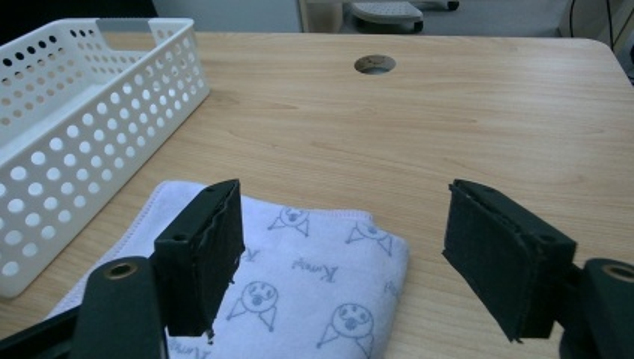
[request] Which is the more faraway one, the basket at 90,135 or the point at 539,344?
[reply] The basket at 90,135
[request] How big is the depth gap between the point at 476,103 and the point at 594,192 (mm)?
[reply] 86 millimetres
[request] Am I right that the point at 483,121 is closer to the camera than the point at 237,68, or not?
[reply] Yes
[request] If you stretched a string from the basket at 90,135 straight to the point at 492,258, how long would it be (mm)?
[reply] 281 millimetres
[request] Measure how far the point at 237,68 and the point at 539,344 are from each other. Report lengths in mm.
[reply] 412 millimetres
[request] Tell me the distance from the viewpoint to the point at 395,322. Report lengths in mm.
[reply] 183 millimetres
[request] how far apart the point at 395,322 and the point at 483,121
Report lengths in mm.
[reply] 203 millimetres
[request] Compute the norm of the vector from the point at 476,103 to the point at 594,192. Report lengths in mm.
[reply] 126 millimetres
